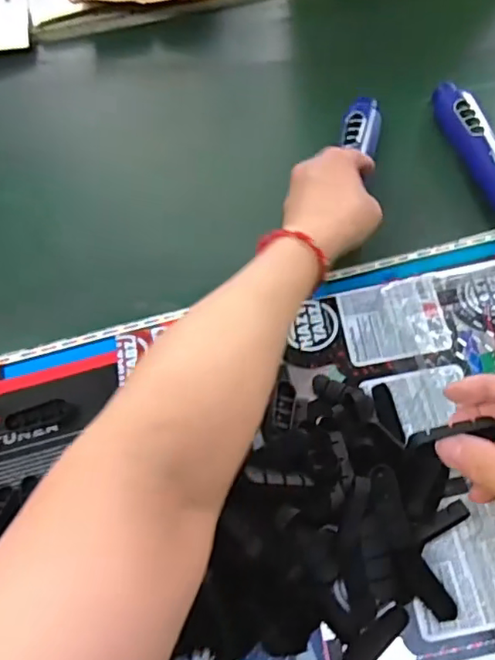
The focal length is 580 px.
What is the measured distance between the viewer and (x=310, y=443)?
1.213ft

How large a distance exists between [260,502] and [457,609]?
0.139 metres

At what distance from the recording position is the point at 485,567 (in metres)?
0.348

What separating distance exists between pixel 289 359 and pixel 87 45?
495 mm

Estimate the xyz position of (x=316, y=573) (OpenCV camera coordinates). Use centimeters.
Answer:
(4.2, 14.7, 33.8)

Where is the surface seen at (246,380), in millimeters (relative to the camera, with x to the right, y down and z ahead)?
(1, 28, 312)

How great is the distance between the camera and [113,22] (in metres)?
0.721

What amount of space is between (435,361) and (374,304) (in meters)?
0.067

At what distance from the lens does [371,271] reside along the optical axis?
0.471 m

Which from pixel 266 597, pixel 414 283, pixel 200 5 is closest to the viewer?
pixel 266 597

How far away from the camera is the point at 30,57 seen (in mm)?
707

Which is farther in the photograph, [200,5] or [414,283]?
[200,5]

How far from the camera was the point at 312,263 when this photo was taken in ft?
1.202

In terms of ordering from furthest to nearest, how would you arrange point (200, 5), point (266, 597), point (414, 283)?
point (200, 5)
point (414, 283)
point (266, 597)

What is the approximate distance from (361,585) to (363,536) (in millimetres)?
28

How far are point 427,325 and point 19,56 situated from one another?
0.560m

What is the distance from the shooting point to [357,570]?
1.089 feet

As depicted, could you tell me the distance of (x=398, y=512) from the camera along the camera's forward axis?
1.131 feet

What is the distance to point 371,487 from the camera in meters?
0.340

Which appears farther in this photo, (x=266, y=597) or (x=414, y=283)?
(x=414, y=283)

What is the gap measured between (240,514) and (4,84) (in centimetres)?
57.6

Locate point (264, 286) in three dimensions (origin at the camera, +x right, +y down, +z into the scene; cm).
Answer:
(1.1, -2.4, 33.9)
